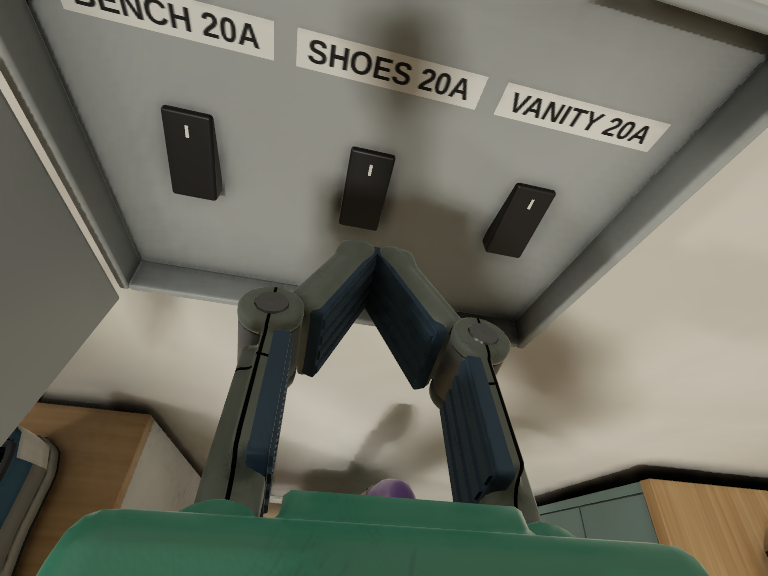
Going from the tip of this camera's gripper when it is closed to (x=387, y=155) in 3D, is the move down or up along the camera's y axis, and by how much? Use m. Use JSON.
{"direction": "up", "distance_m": 0.058}

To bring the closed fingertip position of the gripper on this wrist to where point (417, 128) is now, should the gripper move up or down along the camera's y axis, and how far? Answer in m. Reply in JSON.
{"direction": "up", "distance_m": 0.066}

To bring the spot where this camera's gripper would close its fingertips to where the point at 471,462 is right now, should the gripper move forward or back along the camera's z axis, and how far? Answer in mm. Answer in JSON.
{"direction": "back", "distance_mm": 50}

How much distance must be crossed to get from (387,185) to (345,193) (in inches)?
0.79

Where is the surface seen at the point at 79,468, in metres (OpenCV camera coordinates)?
(-0.405, 0.240, 0.522)

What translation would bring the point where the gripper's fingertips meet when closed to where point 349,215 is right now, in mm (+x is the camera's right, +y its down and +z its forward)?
(-12, -35, 64)

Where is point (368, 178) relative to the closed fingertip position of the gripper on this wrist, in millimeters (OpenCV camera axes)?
(-3, -49, 51)

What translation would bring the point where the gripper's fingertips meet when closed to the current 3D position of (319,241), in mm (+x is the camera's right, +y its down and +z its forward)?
(-32, -26, 94)

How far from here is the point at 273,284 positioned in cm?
25.0

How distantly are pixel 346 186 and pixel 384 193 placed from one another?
0.059 ft

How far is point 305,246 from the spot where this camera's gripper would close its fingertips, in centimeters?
10.8

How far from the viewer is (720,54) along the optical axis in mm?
136

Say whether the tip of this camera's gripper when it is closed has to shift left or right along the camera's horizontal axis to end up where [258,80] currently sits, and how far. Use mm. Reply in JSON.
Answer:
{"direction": "left", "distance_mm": 44}

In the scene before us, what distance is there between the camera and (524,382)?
18.09 inches

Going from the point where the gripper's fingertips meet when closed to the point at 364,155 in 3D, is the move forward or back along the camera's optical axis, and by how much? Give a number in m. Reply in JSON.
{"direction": "forward", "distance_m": 0.044}

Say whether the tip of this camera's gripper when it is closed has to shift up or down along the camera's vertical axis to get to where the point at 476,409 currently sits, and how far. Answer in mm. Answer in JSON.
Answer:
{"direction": "down", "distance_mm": 25}

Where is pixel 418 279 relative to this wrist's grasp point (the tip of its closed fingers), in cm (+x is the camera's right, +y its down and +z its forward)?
(1.4, -0.2, -1.3)

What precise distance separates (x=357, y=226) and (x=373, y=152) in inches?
1.51

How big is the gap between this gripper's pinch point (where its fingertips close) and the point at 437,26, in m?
0.091

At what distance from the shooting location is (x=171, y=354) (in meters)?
0.439
